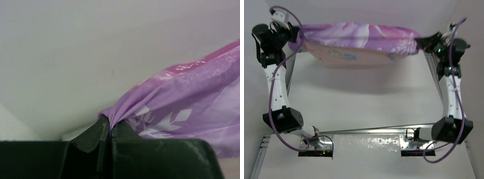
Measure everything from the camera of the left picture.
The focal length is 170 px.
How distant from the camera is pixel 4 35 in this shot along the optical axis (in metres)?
0.413

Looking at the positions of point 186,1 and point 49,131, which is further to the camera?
point 49,131

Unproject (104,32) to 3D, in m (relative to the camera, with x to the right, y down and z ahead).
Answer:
(-0.045, -0.166, 0.484)

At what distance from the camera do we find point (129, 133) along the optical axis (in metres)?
0.089

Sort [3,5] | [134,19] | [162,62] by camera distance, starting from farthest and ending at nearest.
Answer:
[162,62] > [134,19] > [3,5]

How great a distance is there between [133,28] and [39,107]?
1.410 feet

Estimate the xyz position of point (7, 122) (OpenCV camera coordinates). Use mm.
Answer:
(-361, 108, 521)

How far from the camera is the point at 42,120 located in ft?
2.110

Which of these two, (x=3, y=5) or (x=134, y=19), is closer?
(x=3, y=5)

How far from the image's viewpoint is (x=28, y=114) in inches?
23.74

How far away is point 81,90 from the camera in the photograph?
0.602 meters

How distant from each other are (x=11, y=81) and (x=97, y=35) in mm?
297

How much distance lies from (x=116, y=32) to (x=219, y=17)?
1.189 ft

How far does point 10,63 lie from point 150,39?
0.426m

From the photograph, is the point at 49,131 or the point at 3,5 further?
the point at 49,131

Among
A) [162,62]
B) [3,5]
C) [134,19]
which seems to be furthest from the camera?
[162,62]

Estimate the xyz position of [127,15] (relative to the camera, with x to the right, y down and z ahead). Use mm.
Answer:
(21, -208, 472)

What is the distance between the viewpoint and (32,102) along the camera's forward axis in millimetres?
572

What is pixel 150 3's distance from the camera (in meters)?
0.466

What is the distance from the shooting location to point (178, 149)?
0.033m

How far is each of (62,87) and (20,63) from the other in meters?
0.149

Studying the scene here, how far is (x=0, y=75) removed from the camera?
0.477 metres

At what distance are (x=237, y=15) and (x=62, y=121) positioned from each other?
2.516ft
